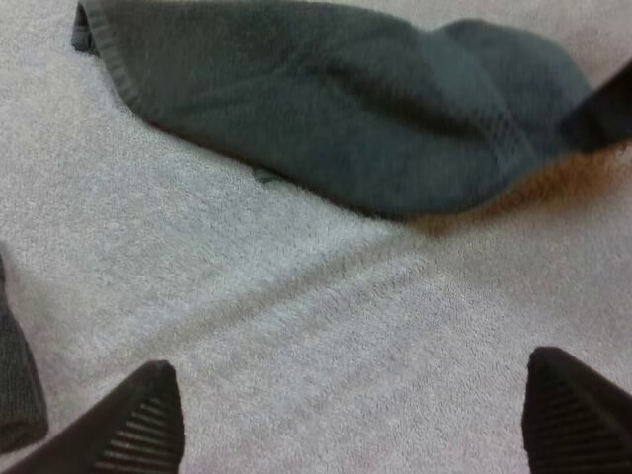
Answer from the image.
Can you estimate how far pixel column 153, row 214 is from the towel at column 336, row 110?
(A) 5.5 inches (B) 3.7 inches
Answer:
(A)
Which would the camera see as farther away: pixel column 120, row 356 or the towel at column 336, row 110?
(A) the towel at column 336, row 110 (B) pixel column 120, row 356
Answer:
(A)
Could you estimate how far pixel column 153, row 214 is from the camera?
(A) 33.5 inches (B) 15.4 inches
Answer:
(B)
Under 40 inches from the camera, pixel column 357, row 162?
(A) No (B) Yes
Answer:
(B)
